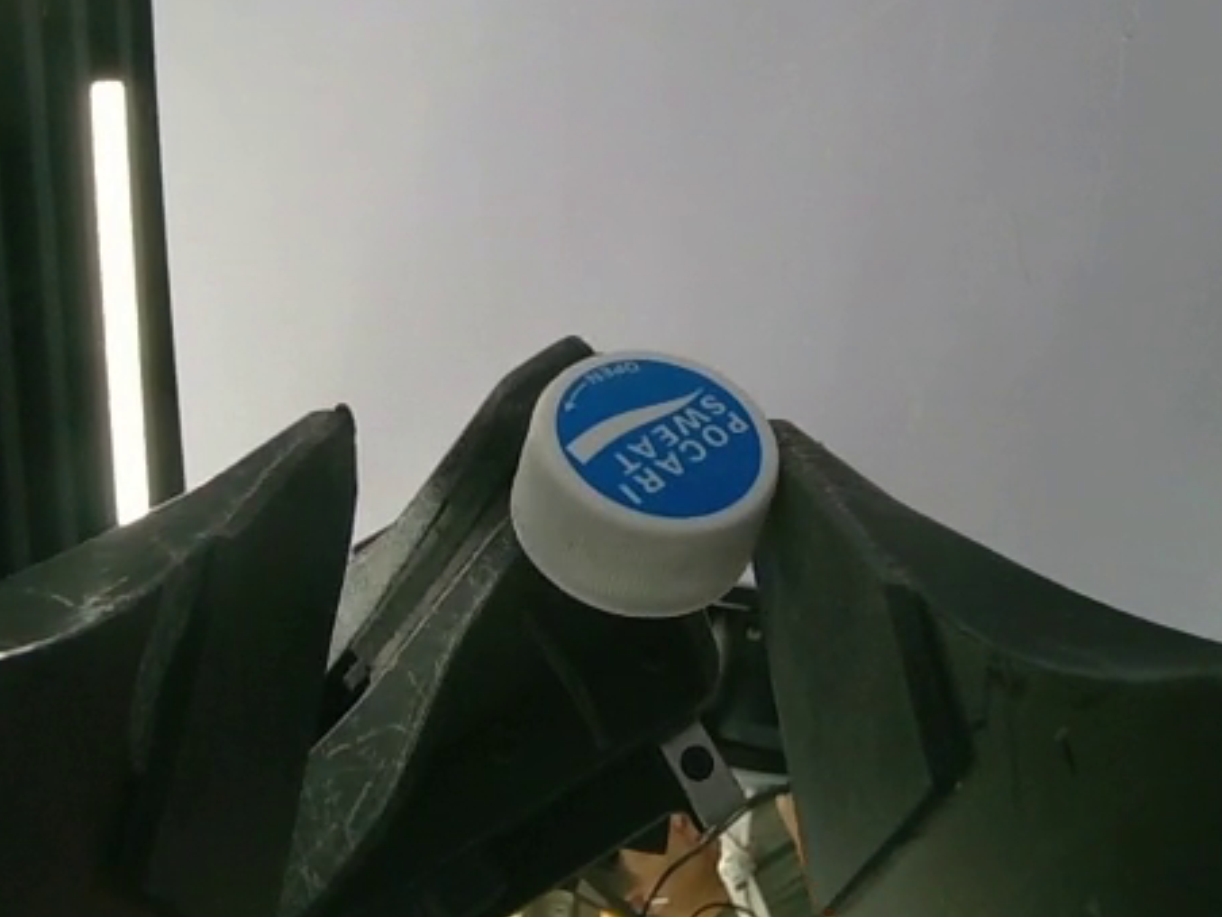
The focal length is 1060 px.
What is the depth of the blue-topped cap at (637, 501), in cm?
13.8
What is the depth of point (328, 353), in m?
0.92
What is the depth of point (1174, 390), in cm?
74.2
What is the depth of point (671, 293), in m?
0.83
